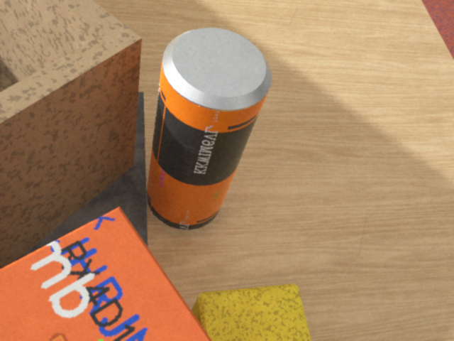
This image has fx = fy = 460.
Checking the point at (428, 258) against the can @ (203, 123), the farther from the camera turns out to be the point at (428, 258).
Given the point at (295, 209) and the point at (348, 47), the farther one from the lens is the point at (348, 47).
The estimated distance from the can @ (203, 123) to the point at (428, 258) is 0.225 m.
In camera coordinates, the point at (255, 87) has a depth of 0.211 m.
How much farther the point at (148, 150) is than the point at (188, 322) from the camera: 0.237 m.
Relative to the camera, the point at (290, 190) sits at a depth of 0.349 m.
